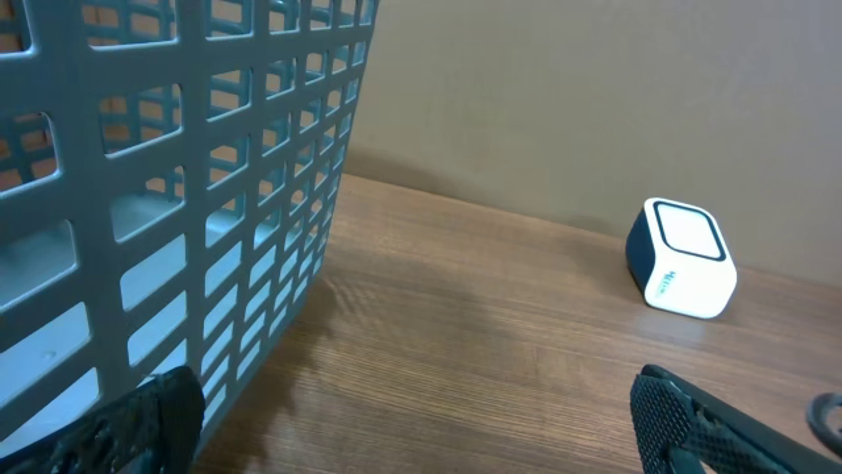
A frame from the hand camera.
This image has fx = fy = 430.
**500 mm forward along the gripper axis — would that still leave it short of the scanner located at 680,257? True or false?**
false

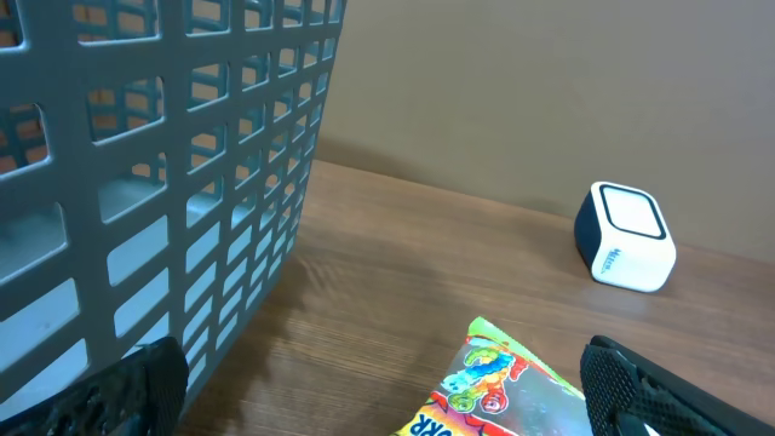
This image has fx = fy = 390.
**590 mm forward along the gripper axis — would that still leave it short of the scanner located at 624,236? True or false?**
false

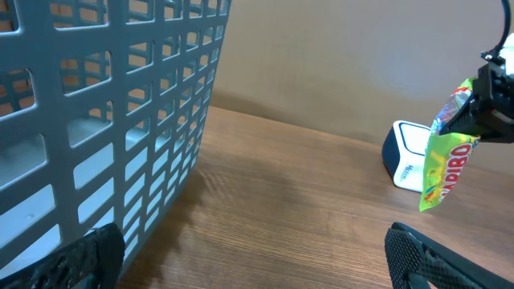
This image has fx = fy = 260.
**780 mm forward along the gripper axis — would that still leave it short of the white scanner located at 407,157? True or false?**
false

